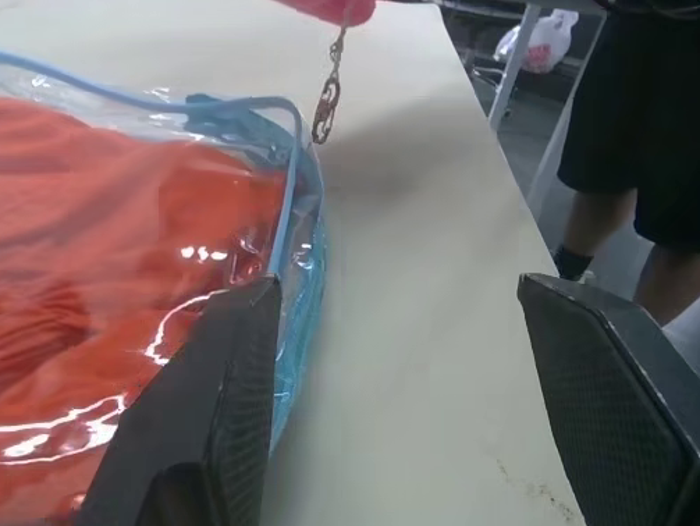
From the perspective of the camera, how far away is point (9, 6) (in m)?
0.460

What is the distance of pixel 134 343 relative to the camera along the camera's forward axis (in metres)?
0.148

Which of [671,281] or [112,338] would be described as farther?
[671,281]

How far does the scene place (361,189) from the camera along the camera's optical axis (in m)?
0.290

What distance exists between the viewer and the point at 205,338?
0.241 feet

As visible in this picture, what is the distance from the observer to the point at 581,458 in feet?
0.257

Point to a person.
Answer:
[677,100]

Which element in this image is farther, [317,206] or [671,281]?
[671,281]

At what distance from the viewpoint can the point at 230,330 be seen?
0.075 metres

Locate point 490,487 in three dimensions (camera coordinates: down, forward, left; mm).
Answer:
(67, 163, -41)

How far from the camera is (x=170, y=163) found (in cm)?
22.6

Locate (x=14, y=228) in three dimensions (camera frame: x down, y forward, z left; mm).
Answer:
(-11, 180, 112)

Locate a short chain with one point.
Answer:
(327,95)

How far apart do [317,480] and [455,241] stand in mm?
147

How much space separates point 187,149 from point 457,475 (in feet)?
0.552

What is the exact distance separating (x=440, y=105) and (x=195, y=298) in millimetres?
301

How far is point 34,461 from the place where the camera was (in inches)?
4.54

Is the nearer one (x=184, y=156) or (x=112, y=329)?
(x=112, y=329)

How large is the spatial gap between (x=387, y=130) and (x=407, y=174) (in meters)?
0.057
